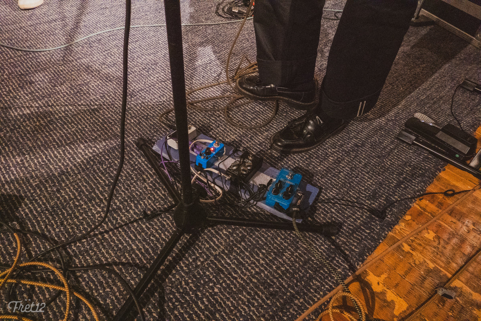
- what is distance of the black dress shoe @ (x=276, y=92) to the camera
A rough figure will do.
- 1.3 metres
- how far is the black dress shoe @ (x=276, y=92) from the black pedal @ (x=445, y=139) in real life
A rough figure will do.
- 0.6 metres
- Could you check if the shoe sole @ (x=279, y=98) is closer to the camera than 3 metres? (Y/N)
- Y
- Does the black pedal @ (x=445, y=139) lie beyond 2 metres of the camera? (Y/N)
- N
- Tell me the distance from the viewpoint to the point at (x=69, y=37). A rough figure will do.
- 1.6 metres
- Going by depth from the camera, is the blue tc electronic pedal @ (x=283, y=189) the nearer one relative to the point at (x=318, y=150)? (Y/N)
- Y
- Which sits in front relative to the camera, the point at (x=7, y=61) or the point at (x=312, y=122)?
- the point at (x=312, y=122)
